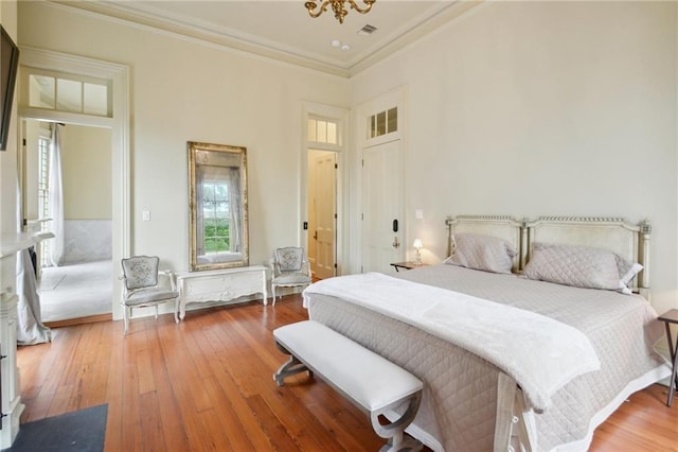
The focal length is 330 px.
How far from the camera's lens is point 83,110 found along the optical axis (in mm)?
3779

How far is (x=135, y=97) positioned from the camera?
3.96 meters

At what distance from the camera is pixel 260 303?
4676mm

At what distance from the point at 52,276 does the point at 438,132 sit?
7.10 metres

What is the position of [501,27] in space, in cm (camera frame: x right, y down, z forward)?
(169, -207, 342)

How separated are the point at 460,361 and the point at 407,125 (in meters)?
3.58

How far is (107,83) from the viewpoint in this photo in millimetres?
3930

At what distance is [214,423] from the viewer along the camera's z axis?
2025mm

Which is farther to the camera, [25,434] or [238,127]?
[238,127]

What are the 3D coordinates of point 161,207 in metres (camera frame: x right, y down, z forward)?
(-2.24, -0.23, 4.14)

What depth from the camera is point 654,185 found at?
248cm

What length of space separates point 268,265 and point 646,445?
423cm

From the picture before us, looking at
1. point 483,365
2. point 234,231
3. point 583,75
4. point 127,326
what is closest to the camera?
point 483,365

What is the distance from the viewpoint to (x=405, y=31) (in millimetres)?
4254

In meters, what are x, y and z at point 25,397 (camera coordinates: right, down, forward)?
(-2.21, 1.21, 2.32)

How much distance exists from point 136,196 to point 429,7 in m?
4.13

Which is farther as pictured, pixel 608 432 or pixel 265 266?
pixel 265 266

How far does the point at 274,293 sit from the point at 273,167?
6.12 feet

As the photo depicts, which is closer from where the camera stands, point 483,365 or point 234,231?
point 483,365

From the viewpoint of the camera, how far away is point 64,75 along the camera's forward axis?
12.1 feet

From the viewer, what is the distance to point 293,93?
5.10 metres

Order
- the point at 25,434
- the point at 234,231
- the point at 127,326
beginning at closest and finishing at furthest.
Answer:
the point at 25,434
the point at 127,326
the point at 234,231

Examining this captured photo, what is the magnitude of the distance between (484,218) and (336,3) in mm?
2522
